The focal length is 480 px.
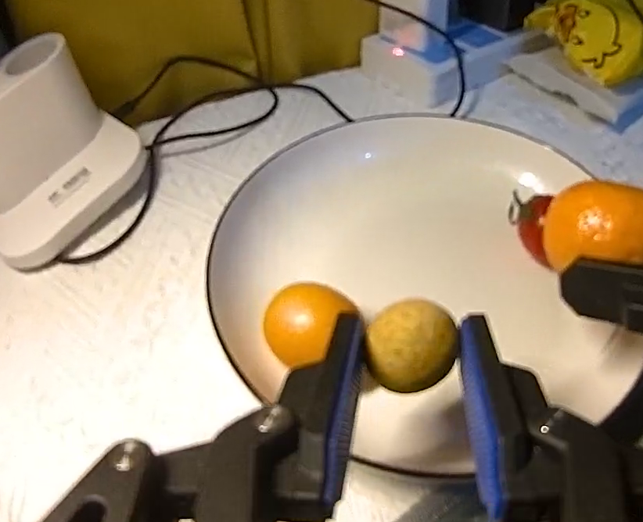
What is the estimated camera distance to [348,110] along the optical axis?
0.296m

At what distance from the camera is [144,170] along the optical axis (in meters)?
0.264

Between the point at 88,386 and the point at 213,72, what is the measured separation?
0.742 feet

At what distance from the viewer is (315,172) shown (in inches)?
8.83

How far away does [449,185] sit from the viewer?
0.228 metres

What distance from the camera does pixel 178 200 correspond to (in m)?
0.248

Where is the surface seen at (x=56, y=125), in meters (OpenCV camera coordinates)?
(-0.151, -0.069, 0.230)

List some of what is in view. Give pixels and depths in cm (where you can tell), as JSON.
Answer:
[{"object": "small orange", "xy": [304, 324], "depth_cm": 15.4}, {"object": "red cherry tomato", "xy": [535, 227]}, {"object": "white plate", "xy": [396, 191], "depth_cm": 22.8}, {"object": "large tangerine", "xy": [608, 224], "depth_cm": 12.7}, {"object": "small green-brown round fruit", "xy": [412, 344], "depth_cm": 11.0}]

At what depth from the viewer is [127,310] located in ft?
0.659

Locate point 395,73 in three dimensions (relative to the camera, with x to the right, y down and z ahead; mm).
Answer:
(48, -126, 303)

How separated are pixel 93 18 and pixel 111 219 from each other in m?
0.121

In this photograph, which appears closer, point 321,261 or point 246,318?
point 246,318

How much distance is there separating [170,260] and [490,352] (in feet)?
0.531

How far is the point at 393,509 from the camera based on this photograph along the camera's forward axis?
0.142 m

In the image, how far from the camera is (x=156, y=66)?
0.285 m

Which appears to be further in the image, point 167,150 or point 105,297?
point 167,150

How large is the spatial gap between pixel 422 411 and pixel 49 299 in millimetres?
176
